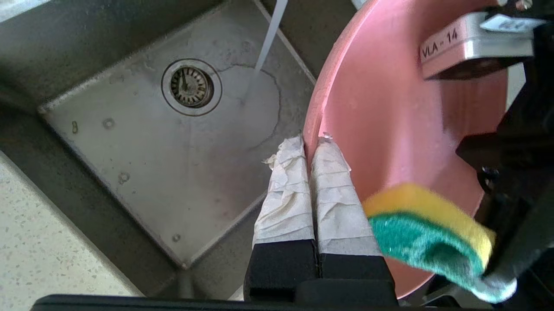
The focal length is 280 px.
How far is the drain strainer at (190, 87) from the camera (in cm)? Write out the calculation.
True size ≈ 11.7 cm
Opposite edges: (162, 87), (221, 87)
Size in pixels = 221 - 162 = 59 px
Depth = focal length × true size / size in pixels = 280 × 11.7 / 59 = 55.5 cm
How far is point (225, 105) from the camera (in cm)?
59.0
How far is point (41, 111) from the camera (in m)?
0.476
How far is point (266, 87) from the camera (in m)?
0.623
